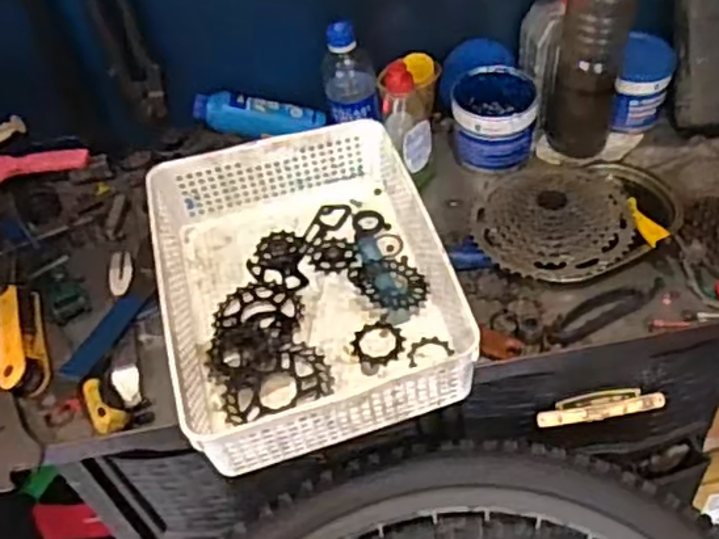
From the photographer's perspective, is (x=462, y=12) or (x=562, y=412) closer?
(x=562, y=412)

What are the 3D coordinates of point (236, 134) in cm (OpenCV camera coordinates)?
(-14.3, -16.3, 95.8)

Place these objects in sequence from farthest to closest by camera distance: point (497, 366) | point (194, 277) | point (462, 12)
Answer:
point (462, 12) → point (194, 277) → point (497, 366)

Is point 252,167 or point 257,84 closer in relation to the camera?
point 252,167

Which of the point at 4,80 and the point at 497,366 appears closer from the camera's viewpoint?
the point at 497,366

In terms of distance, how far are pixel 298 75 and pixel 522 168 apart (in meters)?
0.28

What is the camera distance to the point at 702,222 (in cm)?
80.7

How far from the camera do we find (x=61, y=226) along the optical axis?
940mm

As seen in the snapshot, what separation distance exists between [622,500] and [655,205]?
0.33 meters

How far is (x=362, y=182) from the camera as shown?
2.866 feet

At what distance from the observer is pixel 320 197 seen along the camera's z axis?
86.5cm

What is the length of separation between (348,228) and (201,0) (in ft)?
0.96

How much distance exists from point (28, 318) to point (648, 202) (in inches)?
26.28

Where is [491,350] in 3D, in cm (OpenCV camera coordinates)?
(12.7, 7.8, 72.4)

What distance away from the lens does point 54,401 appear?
29.11 inches

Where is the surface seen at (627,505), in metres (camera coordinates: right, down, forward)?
(0.263, 0.233, 0.727)

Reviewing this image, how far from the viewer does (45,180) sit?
0.98 m

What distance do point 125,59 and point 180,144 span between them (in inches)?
4.44

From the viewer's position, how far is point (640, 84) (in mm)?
893

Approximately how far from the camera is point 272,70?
2.999 ft

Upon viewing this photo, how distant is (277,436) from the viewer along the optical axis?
63.3 cm

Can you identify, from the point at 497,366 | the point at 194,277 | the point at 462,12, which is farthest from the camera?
the point at 462,12

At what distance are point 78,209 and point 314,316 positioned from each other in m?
0.36
